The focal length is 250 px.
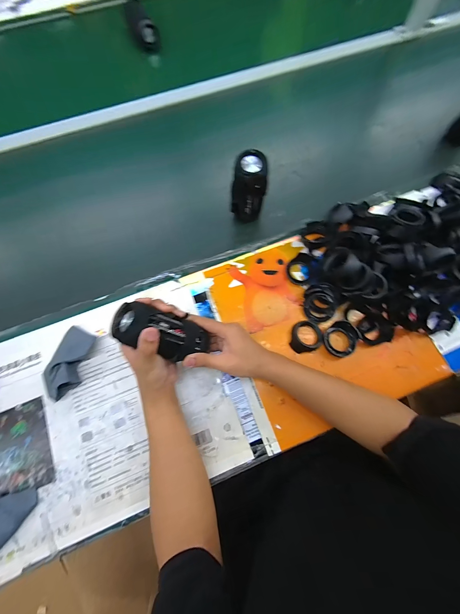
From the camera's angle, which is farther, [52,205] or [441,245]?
[52,205]

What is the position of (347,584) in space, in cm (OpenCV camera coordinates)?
(18.2, 43.2, 38.6)

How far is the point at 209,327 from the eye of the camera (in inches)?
16.42

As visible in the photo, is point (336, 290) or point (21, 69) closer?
point (336, 290)

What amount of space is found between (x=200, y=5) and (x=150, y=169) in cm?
73.4

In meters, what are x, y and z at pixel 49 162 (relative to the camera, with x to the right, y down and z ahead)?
(-0.498, -0.399, 0.683)

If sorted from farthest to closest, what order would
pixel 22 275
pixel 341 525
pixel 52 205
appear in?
pixel 52 205
pixel 22 275
pixel 341 525

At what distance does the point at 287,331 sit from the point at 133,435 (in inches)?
13.44

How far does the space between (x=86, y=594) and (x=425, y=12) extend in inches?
65.31

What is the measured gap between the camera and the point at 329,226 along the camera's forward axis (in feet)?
1.769

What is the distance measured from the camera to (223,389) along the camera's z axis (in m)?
0.462

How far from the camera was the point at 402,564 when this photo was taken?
364mm

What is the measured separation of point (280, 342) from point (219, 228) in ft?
2.209

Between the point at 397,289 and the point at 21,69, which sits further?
the point at 21,69

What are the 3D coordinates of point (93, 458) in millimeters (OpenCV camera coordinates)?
(-238, 263, 431)

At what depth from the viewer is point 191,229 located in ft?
3.242

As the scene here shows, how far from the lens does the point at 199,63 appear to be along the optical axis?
1.138 metres

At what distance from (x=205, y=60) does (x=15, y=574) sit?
172.7 centimetres

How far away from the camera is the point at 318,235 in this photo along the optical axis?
0.542 metres

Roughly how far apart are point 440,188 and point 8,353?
3.344 feet

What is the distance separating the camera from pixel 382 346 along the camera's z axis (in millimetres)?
476

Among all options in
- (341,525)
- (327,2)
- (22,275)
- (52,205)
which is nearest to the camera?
(341,525)

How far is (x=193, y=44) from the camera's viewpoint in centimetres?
108.0
